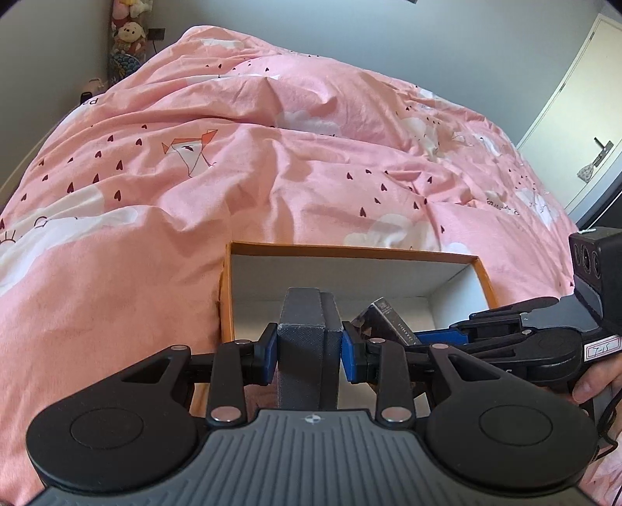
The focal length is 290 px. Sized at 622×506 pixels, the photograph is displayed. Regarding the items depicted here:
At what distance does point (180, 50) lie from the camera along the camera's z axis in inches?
23.63

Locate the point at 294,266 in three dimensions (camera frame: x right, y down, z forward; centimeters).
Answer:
(-1.6, 0.6, 26.9)

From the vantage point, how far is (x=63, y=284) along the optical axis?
0.512ft

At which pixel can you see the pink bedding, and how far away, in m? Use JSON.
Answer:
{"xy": [271, 164], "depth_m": 0.431}

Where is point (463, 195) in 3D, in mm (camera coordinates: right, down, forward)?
(319, -135, 541)

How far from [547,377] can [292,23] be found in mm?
2015

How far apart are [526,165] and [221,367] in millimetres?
1533

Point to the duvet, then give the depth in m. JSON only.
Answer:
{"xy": [311, 164], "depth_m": 0.488}

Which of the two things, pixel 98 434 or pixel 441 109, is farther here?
pixel 441 109

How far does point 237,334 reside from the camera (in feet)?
0.96

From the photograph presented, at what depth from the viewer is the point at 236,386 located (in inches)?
2.82

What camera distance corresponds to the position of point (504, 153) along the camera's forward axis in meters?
1.00

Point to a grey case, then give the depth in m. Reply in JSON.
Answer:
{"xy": [303, 350], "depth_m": 0.127}

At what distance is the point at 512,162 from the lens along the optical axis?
95.8 cm

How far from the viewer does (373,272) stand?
0.31 metres

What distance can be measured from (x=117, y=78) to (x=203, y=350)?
1.97 m

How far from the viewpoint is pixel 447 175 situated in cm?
54.9

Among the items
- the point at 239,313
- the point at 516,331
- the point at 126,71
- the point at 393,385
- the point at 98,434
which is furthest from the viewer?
the point at 126,71

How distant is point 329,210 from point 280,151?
15.2 cm
